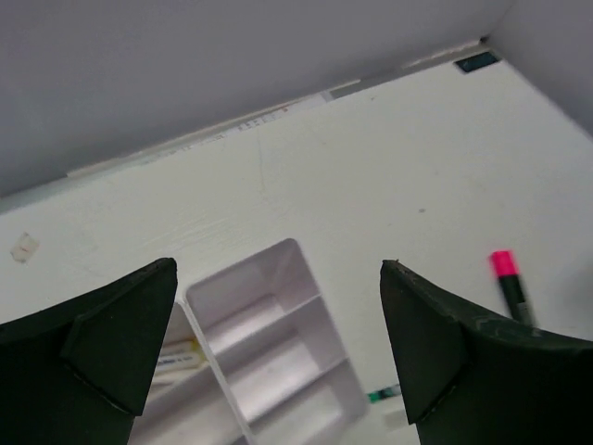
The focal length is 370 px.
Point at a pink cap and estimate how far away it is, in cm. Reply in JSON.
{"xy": [501, 259], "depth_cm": 45.1}
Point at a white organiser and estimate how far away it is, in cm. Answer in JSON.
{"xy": [279, 384], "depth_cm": 35.5}
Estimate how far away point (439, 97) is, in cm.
60.1
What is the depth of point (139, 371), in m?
0.11
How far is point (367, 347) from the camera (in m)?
0.39
